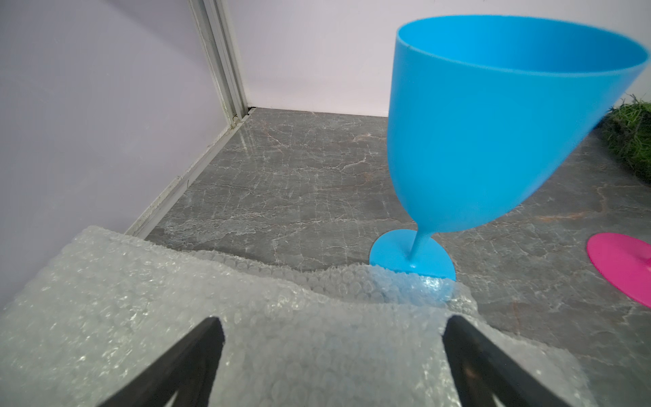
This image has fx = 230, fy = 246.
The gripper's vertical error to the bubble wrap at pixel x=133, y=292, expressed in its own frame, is 5.3 cm down.
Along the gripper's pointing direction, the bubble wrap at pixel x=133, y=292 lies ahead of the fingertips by 6.8 cm.
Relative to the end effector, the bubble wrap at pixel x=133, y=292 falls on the left.
